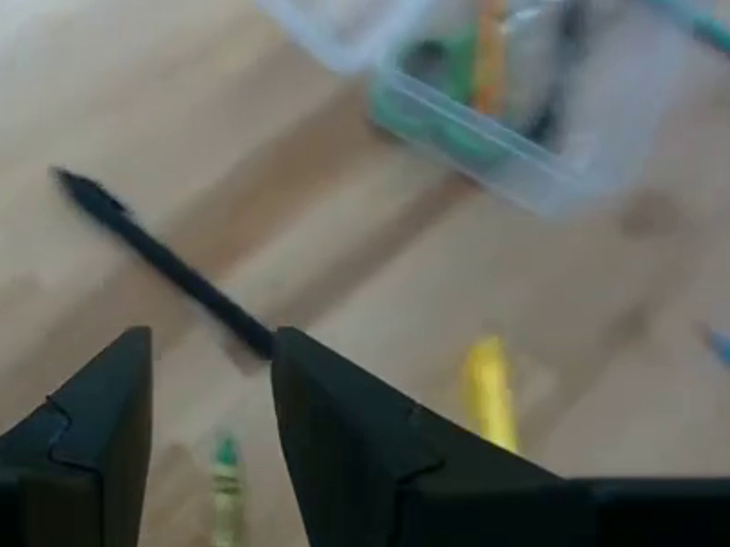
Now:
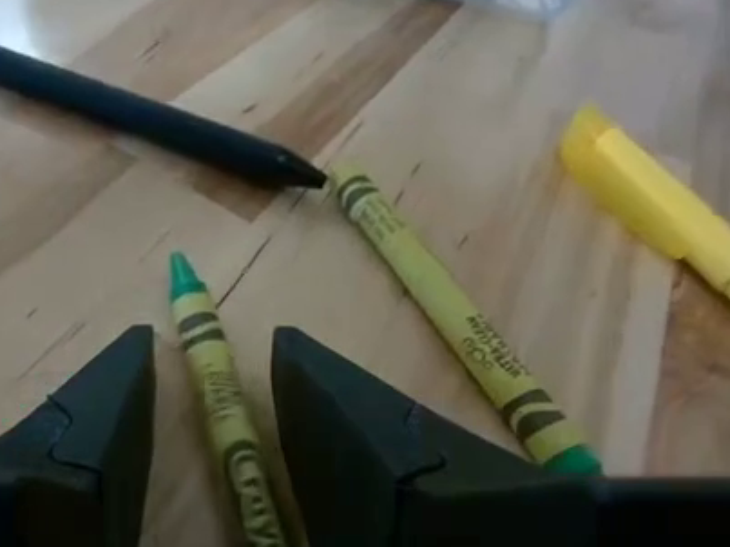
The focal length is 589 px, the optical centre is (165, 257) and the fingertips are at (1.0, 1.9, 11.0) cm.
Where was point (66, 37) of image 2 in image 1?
[172, 194]
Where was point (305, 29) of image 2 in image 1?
[355, 198]
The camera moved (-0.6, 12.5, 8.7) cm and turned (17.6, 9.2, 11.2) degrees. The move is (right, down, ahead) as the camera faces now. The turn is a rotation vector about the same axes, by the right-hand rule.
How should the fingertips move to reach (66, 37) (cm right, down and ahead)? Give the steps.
Match in image 1: (172, 194)
Lens distortion: small
With the camera's turn undone = (172, 194) rotated by (-17.6, -9.2, -11.2) degrees = (81, 386)
Parallax in y = 386 - 37 = 349 px
Pixels from centre = 386 - 257 = 129 px
Depth = (focal length * move down - pixels from centre * move ahead) / parallax = (589 * 12.5 - 129 * 8.7) / 349 = (7362.5 - 1122.3) / 349 = 6240.2 / 349 = 17.9 cm
Right of the camera = (x - centre x) * depth / focal length = (66 - 165) * 17.9 / 589 = -3.0 cm
Down from the camera = (y - centre y) * depth / focal length = (37 - 257) * 17.9 / 589 = -6.7 cm
From the fingertips = (right, down, depth) - fingertips = (-3.0, -6.7, 17.9) - (1.0, 1.9, 11.0) = (-4.0, -8.6, 6.9) cm
If I closed now, would that point be between the fingertips? no
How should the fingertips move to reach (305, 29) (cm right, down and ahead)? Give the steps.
Match in image 1: (355, 198)
Lens distortion: small
With the camera's turn undone = (355, 198) rotated by (-17.6, -9.2, -11.2) degrees = (259, 353)
Parallax in y = 353 - 29 = 324 px
Pixels from centre = 353 - 257 = 96 px
Depth = (focal length * move down - pixels from centre * move ahead) / parallax = (589 * 12.5 - 96 * 8.7) / 324 = (7362.5 - 835.2) / 324 = 6527.3 / 324 = 20.1 cm
Right of the camera = (x - centre x) * depth / focal length = (305 - 165) * 20.1 / 589 = 4.8 cm
Down from the camera = (y - centre y) * depth / focal length = (29 - 257) * 20.1 / 589 = -7.8 cm
From the fingertips = (right, down, depth) - fingertips = (4.8, -7.8, 20.1) - (1.0, 1.9, 11.0) = (3.8, -9.7, 9.1) cm
If I closed now, would that point be between the fingertips? no
